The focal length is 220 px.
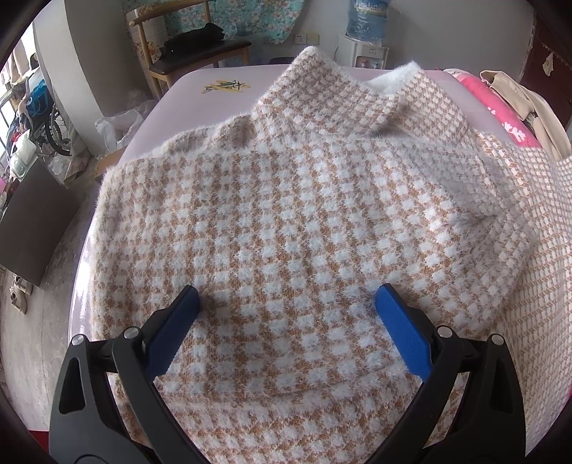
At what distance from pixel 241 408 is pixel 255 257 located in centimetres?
8.1

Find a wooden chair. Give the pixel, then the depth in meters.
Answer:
[200,54], 0.620 meters

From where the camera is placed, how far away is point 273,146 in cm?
16.0

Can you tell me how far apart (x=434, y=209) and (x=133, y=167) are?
215 millimetres

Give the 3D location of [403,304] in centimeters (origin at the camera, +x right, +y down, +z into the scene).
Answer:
(5.1, 3.4, 8.4)

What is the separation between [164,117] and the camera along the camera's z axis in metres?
0.228

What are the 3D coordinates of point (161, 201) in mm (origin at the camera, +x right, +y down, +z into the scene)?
(-85, -18, 130)

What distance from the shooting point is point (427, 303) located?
0.324 feet

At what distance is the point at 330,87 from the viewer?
189mm

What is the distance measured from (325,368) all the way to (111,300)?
0.126m

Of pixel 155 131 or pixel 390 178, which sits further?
pixel 155 131

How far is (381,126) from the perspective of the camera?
0.594 feet

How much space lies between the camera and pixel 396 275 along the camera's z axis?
11.0 centimetres

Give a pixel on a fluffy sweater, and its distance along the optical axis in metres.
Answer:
(293, 214), 0.128 metres

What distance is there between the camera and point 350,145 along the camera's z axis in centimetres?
14.8

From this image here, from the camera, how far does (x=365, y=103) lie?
185 mm

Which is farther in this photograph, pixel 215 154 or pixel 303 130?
pixel 303 130

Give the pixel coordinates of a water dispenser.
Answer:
(368, 39)

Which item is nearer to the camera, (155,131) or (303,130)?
(303,130)

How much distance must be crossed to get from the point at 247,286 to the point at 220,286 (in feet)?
0.049

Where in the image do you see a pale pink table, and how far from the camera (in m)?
(200,82), 0.276 m
